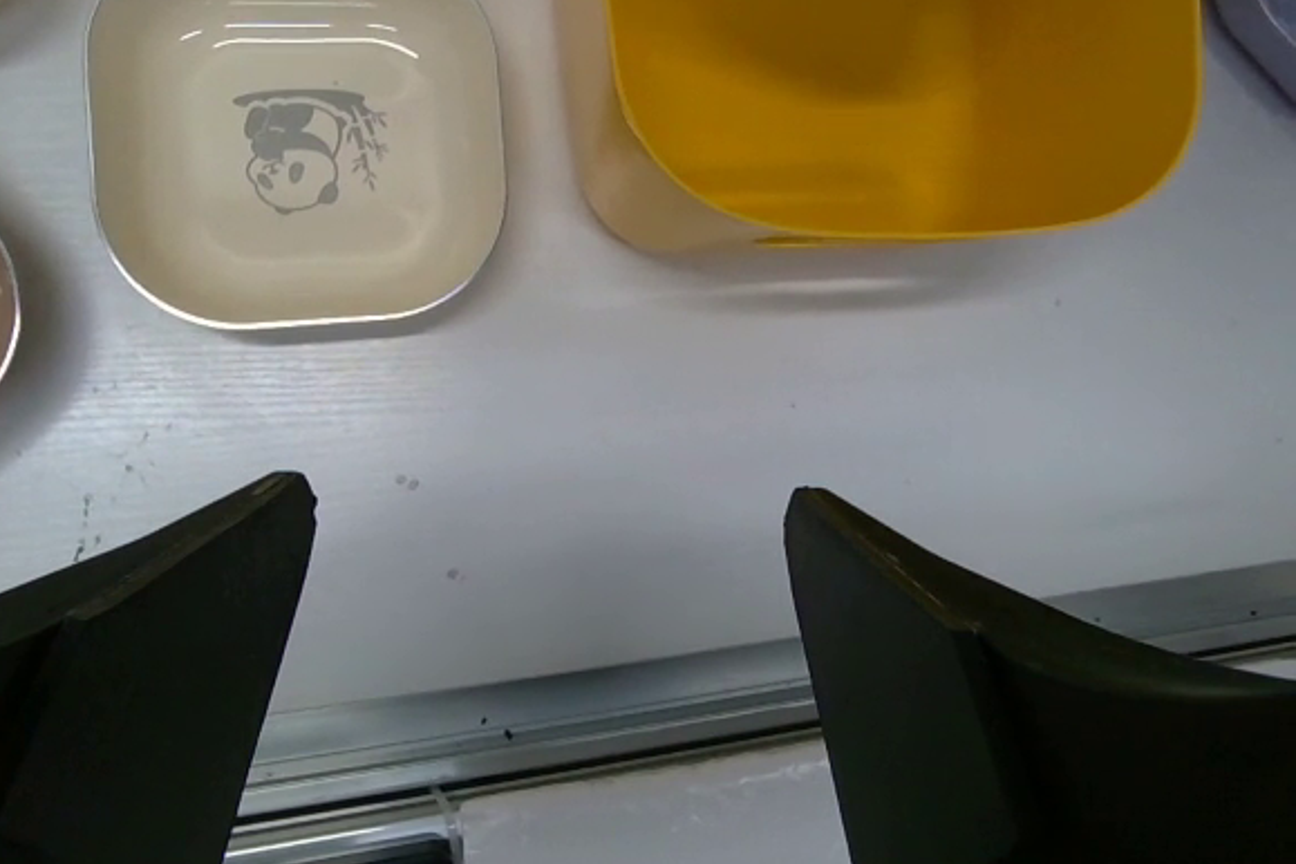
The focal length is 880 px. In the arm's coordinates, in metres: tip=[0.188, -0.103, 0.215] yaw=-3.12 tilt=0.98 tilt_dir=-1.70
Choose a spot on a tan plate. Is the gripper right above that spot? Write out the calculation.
Tan plate: pixel (294, 88)
Spot straight below the gripper: (450, 479)
Error right in the image ≈ -0.065 m
Error up in the image ≈ 0.153 m
Image right, in the arm's axes = (cos(yaw), sin(yaw)) = (cos(-3.12), sin(-3.12)) = (-1.000, -0.022)
Image up, in the arm's axes = (-sin(yaw), cos(yaw)) = (0.022, -1.000)
Move = error right * image right + error up * image up = -0.065 * (-1.000, -0.022) + 0.153 * (0.022, -1.000) = (0.068, -0.152) m
New position = tip + move = (0.188, -0.103) + (0.068, -0.152) = (0.256, -0.255) m
Distance to move = sqrt(0.068^2 + (-0.152)^2) = 0.167 m
Lined up (within 0.02 m)? 0.167 >= 0.02, so no
